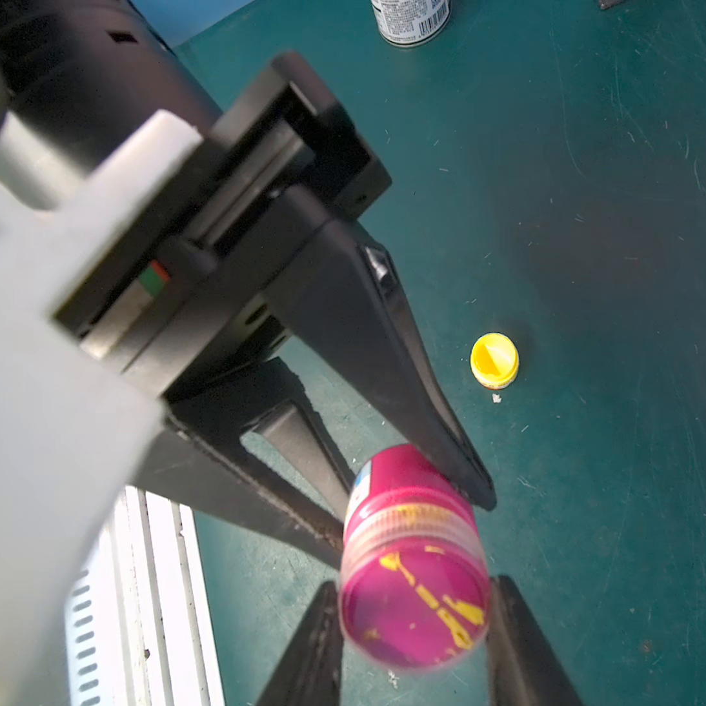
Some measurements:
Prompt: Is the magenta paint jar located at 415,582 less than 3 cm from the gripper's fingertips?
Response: Yes.

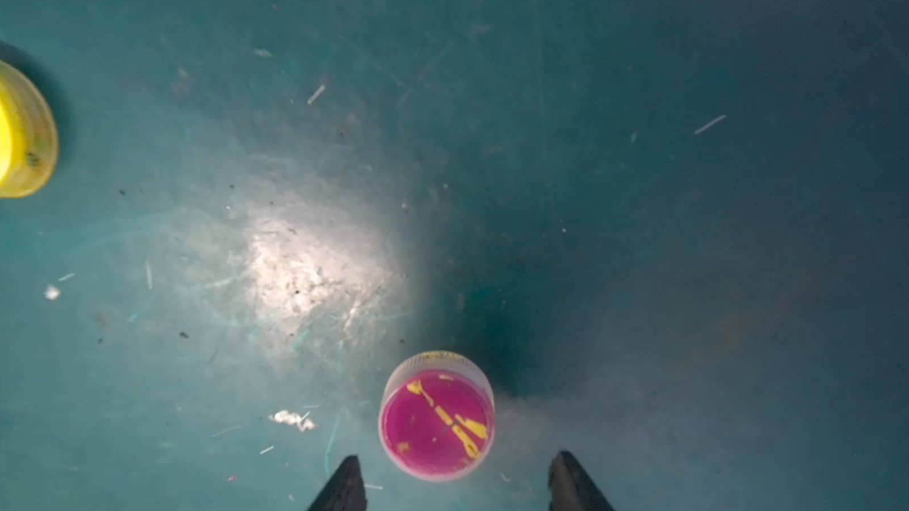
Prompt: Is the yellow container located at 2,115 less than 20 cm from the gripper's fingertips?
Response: Yes.

